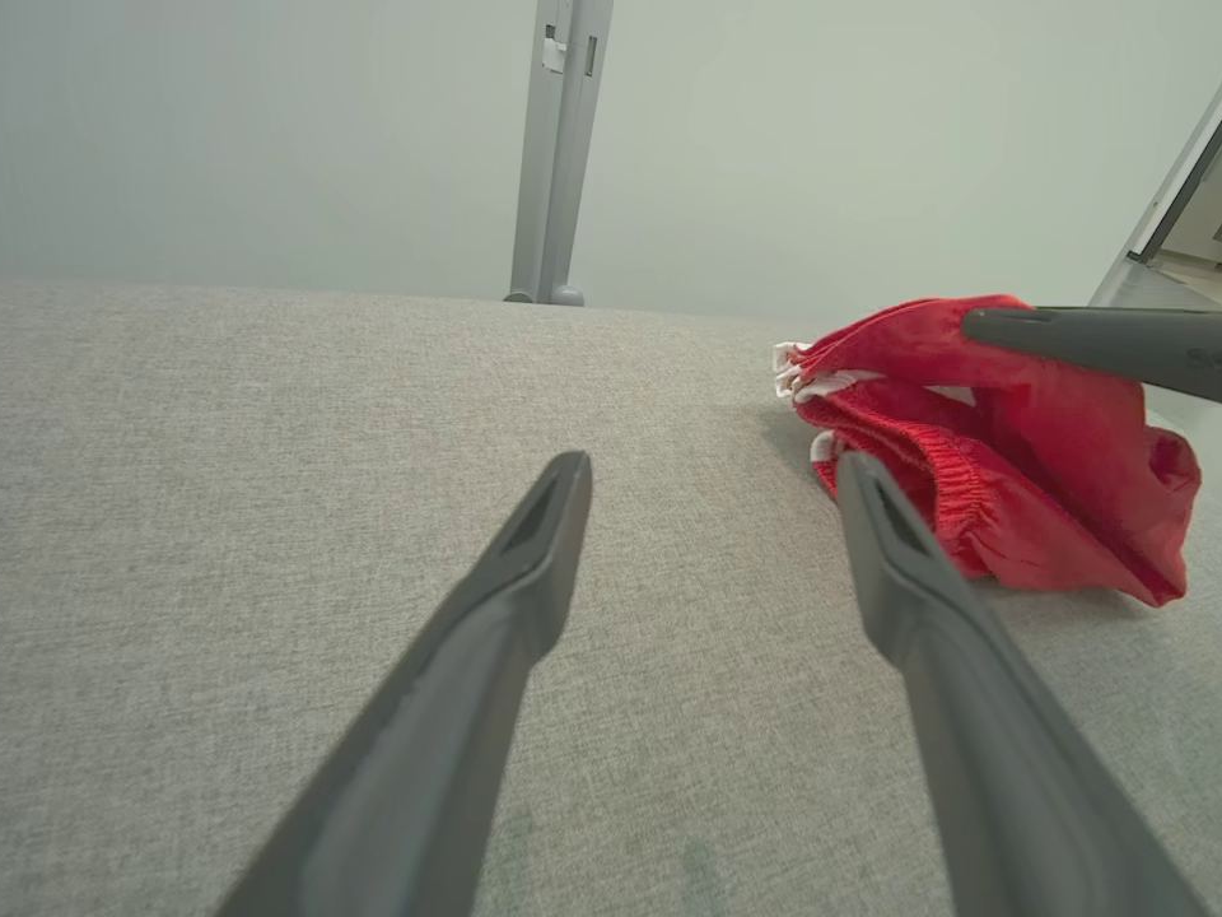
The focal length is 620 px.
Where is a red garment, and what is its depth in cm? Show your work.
Position in the image: (1048, 485)
Edges: (827, 338), (1179, 552)
Span in the image = √((1179 - 827)² + (552 - 338)²) = 412 px
True span ≈ 16.4 cm
Depth = focal length · true span / span in the image = 620 · 16.4 / 412 = 24.7 cm
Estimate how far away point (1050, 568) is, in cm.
25.2
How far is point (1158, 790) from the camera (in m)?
0.216
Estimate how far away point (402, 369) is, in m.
0.291
